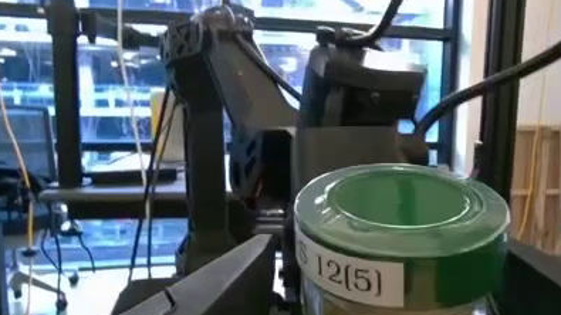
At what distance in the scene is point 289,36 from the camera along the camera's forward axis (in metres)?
3.233

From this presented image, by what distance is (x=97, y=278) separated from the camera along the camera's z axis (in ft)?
10.050

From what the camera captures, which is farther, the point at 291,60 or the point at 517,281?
the point at 291,60

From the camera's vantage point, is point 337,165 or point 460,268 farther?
point 337,165

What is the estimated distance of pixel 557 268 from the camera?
3.09 inches

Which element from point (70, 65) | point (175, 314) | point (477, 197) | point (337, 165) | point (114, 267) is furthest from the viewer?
point (114, 267)

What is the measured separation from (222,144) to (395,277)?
455 millimetres

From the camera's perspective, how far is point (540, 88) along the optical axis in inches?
123.31

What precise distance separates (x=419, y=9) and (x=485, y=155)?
3.135m

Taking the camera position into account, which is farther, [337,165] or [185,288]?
[337,165]

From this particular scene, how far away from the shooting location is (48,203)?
40.08 inches

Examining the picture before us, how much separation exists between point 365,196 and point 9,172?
2246mm

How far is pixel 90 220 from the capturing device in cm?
102.3

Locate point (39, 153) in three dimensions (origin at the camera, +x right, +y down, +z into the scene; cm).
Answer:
(-139.5, -1.6, 287.4)

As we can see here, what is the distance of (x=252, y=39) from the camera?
0.446 meters

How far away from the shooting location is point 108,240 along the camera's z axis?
124.43 inches

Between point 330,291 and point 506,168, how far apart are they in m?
0.553

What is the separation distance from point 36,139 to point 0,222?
0.993m

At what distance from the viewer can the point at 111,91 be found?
3.140 meters

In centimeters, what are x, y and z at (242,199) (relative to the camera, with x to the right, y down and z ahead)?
(-2.6, 3.0, 32.7)

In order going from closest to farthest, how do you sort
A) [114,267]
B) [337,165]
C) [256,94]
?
[337,165]
[256,94]
[114,267]

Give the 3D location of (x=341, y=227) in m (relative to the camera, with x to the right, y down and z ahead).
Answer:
(0.013, 0.014, 0.092)

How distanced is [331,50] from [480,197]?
6.11 inches
